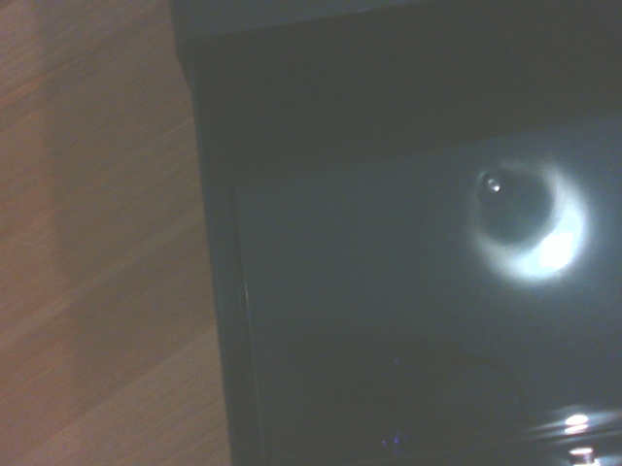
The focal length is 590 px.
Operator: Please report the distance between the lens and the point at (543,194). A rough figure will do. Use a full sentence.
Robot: In this image, the depth of the point at (543,194) is roughly 280 mm.
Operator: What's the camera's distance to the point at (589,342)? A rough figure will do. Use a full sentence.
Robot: The point at (589,342) lies at roughly 267 mm from the camera.
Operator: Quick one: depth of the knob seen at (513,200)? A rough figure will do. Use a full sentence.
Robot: The knob seen at (513,200) lies at roughly 279 mm from the camera.
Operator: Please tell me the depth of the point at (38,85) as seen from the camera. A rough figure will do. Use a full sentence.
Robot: The camera is separated from the point at (38,85) by 296 mm.
